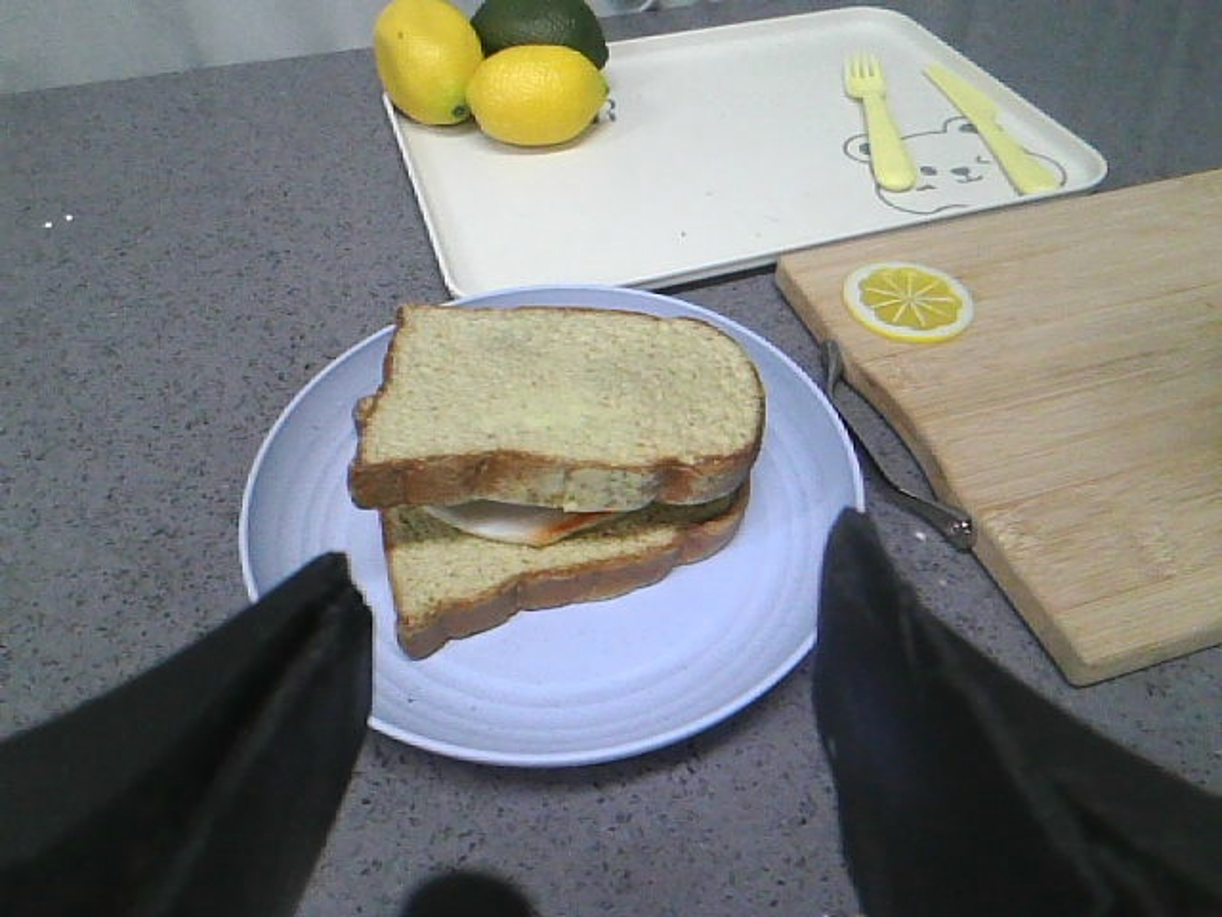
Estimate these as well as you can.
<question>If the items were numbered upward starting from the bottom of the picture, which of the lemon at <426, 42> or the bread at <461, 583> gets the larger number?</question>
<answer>The lemon.</answer>
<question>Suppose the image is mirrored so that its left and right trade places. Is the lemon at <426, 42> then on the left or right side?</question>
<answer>Right.</answer>
